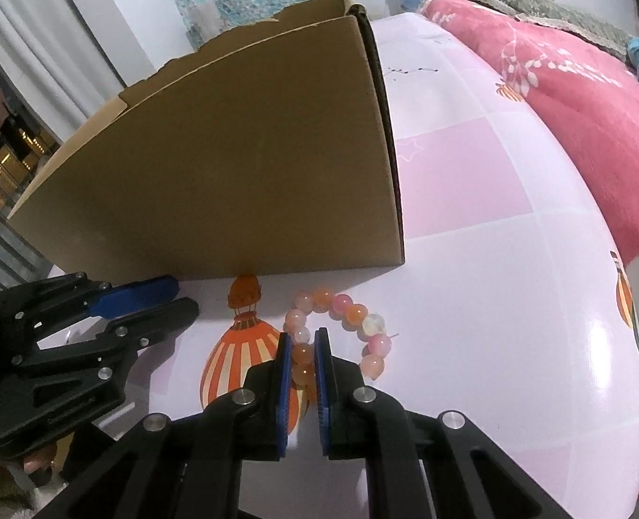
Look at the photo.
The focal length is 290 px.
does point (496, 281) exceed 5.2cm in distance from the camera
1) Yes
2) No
1
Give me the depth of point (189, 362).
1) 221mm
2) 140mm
2
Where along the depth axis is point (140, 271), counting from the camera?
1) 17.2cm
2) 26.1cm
1
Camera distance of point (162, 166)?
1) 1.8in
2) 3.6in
2
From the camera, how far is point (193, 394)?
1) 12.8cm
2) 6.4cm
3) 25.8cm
1
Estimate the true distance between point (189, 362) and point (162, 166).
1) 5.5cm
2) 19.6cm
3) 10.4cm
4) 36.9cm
3
